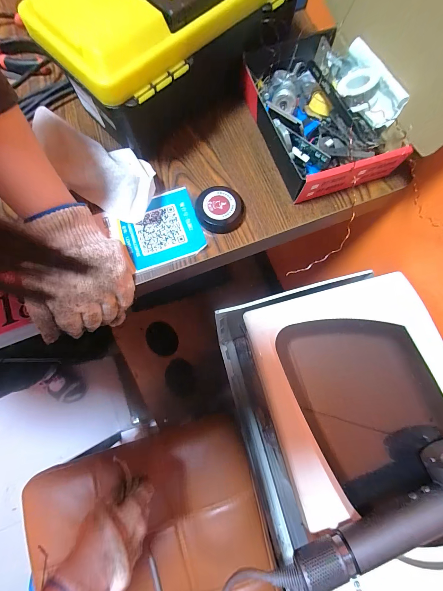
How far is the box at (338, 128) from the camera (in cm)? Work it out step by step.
Edges: (309, 35), (356, 186)
Actual size ≈ 18.9 cm
Size in the image = √((356 − 309)² + (186 − 35)²) = 158 px
Focal length ≈ 270 px
Depth = focal length × actual size ÷ size in the image = 270 × 18.9 ÷ 158 = 32.3 cm
